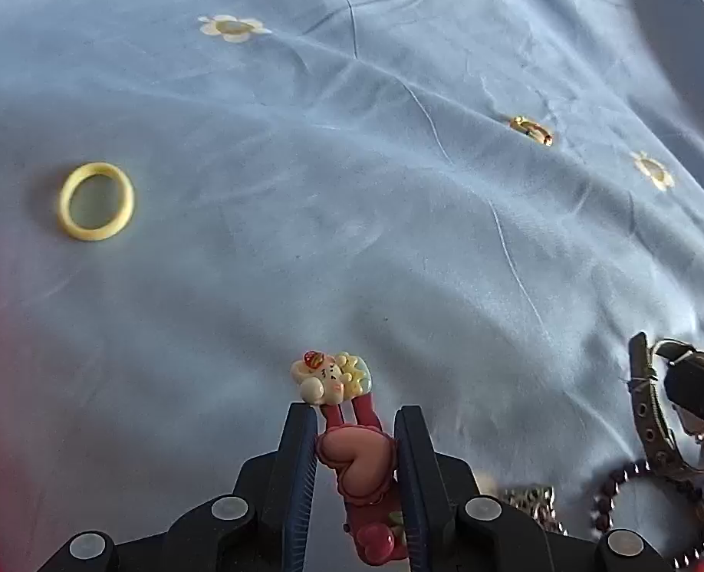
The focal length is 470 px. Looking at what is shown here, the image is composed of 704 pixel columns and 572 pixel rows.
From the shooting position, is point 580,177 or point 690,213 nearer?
point 580,177

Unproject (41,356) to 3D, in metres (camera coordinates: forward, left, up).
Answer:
(0.145, 0.114, -0.025)

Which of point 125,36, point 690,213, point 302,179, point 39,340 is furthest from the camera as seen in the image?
point 690,213

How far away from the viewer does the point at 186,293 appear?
173 millimetres

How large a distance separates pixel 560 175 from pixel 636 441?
0.506 ft

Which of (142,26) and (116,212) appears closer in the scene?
(116,212)

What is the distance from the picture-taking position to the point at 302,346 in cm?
17.1

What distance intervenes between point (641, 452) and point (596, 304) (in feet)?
0.250

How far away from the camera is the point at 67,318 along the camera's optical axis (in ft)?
0.513

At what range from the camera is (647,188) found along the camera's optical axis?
299mm

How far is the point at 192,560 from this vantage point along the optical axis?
0.063 m

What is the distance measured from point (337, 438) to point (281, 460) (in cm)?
2.3

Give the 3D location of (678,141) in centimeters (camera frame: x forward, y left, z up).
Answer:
(40.9, -35.4, 16.0)

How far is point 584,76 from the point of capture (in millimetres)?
386

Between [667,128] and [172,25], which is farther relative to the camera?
[667,128]

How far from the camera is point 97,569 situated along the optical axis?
5.9cm

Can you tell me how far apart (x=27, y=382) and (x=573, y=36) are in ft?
1.694

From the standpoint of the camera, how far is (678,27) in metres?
0.411

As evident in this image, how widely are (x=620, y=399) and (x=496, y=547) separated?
156 millimetres

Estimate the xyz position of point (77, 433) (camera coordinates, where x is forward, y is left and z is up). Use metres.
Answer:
(0.133, 0.092, -0.048)

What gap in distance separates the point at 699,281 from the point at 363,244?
8.78 inches

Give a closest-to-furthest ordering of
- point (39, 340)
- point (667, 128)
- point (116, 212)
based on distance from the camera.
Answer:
point (39, 340)
point (116, 212)
point (667, 128)

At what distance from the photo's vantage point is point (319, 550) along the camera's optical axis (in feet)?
0.426
